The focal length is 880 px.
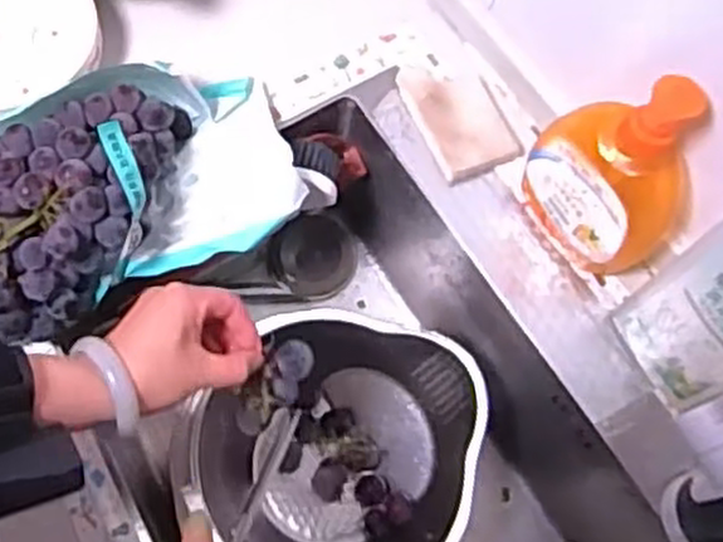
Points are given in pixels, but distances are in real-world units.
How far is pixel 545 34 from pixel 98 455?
468 millimetres

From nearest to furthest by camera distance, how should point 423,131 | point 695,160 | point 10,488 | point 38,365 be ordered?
point 10,488, point 38,365, point 695,160, point 423,131

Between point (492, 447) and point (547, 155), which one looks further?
point (492, 447)

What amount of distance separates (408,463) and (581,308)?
221 mm

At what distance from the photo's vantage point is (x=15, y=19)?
0.712m

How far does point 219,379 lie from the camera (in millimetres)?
558

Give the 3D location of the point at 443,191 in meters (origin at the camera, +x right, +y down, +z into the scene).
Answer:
(0.064, -0.065, 0.720)

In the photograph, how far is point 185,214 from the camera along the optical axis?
684 millimetres

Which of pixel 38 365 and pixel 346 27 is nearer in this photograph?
pixel 38 365

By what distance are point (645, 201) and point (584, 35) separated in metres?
0.144

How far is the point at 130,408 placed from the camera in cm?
51.3

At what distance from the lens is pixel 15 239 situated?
2.001 ft

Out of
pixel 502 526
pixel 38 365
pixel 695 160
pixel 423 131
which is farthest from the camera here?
pixel 502 526

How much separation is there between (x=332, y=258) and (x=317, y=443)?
172 millimetres

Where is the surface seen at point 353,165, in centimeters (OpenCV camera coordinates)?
(-0.7, -9.5, 78.3)

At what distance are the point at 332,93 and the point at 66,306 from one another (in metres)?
0.285

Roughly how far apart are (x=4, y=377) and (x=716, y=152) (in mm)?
497

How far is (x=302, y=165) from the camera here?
710 mm

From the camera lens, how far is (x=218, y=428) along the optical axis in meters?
0.810

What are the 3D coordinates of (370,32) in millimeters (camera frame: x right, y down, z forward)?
(8, -209, 757)

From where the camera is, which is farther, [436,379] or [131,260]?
[436,379]

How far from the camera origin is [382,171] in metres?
0.774

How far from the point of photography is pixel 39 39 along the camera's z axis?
0.718 meters
